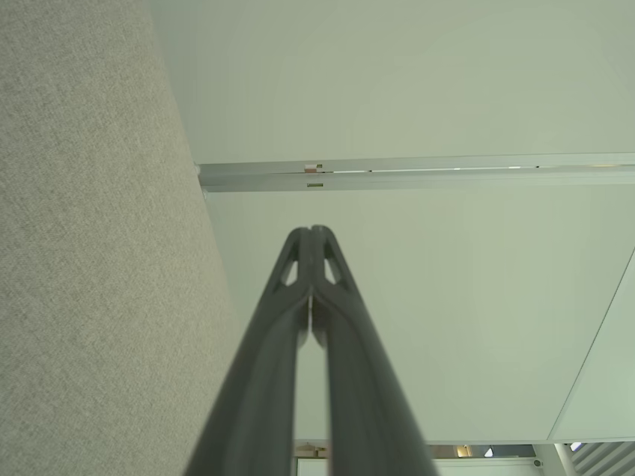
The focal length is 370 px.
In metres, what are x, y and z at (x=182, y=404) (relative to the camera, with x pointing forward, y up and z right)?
(0.345, -0.158, -0.127)

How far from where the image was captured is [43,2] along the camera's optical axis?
170mm

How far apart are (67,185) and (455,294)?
0.833 m

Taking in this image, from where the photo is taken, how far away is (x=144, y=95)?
10.77 inches

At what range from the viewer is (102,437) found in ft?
0.738

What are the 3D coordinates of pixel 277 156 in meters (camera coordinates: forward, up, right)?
(0.722, 0.164, -0.079)

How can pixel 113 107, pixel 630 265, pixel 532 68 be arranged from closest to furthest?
pixel 113 107 → pixel 532 68 → pixel 630 265

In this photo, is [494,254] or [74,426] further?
[494,254]

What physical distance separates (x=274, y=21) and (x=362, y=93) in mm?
188

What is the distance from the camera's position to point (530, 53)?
22.32 inches

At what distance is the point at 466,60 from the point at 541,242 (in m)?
0.413

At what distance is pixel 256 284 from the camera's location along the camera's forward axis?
2.965ft

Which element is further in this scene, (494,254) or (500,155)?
(494,254)

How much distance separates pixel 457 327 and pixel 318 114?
0.618 meters

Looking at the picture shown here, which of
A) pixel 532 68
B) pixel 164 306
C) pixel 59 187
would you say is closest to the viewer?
pixel 59 187

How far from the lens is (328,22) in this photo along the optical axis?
1.859 feet

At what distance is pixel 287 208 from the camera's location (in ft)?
2.549

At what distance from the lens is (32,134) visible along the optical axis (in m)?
0.167

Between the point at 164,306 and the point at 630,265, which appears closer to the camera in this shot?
the point at 164,306

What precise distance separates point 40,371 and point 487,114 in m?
0.685

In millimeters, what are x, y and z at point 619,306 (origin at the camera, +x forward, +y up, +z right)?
(852, -156, 690)

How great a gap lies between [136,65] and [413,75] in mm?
474

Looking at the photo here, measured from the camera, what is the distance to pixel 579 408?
3.457 feet
